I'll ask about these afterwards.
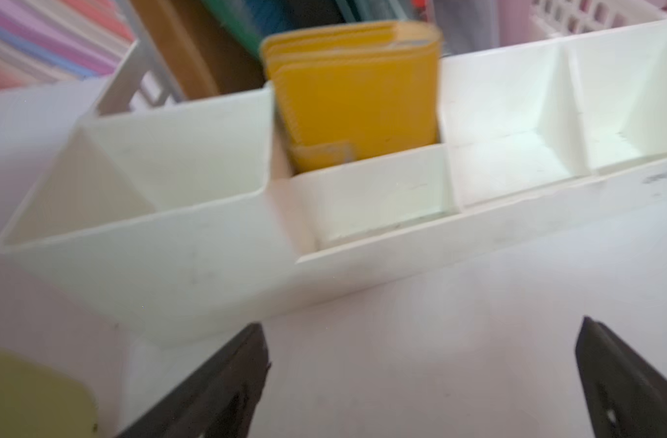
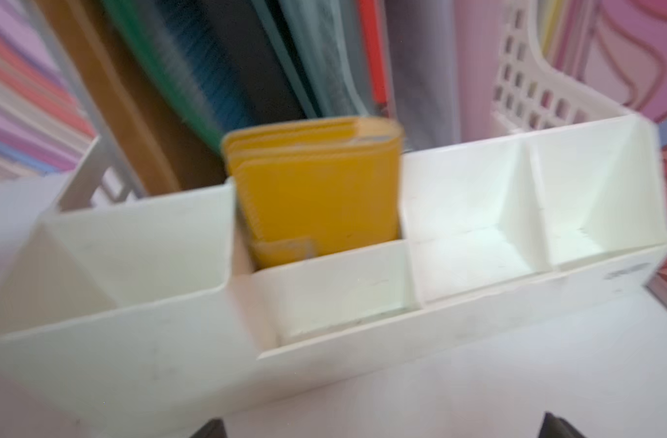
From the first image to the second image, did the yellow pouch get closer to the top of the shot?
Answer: no
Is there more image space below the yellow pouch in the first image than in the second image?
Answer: yes
